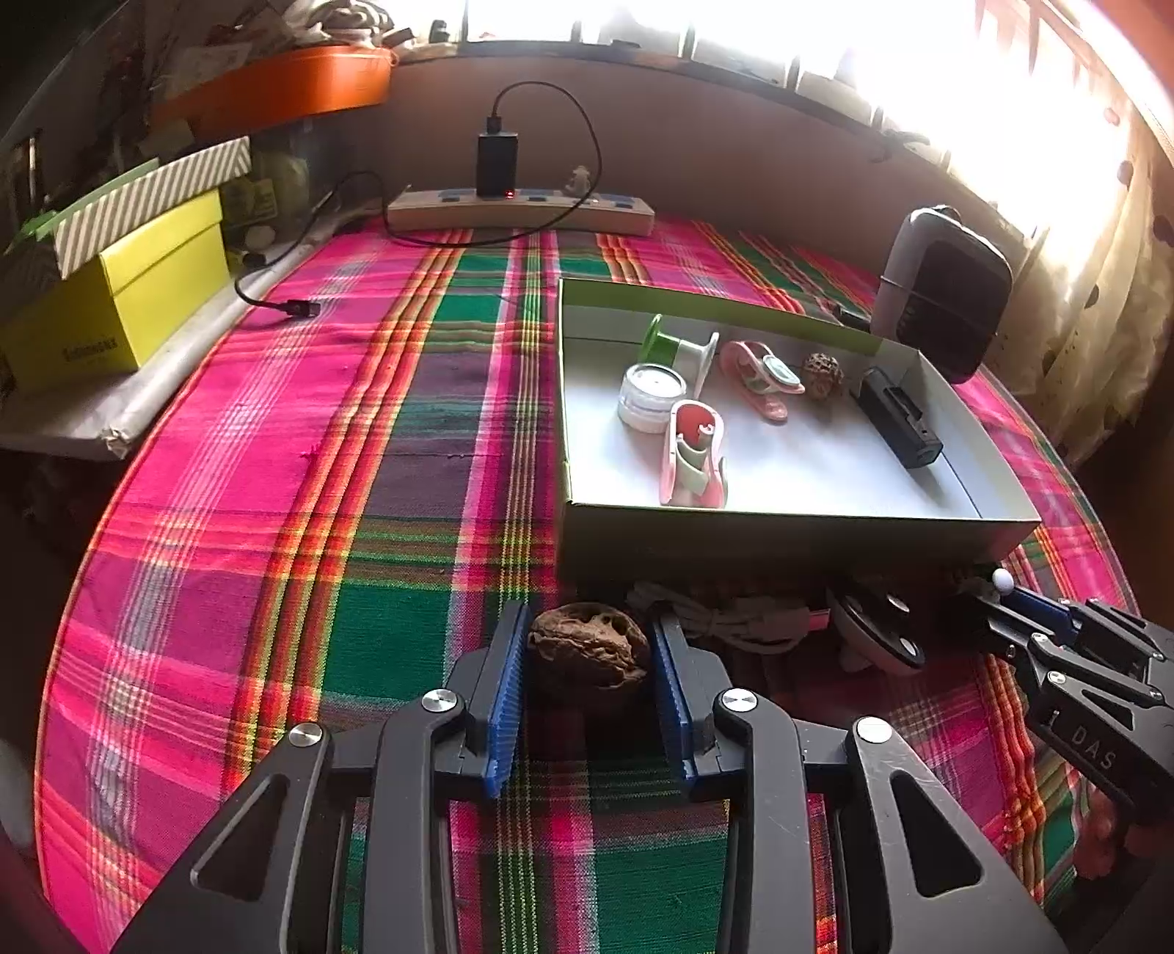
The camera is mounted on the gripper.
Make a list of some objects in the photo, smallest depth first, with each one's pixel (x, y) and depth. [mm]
brown woven ball: [593, 657]; 100 mm
pink plastic clip: [693, 474]; 154 mm
white round container: [649, 392]; 174 mm
green and white box: [819, 492]; 178 mm
green and white spool: [692, 361]; 186 mm
pink plastic clip: [761, 379]; 204 mm
brown woven ball: [822, 376]; 207 mm
white power strip: [442, 209]; 338 mm

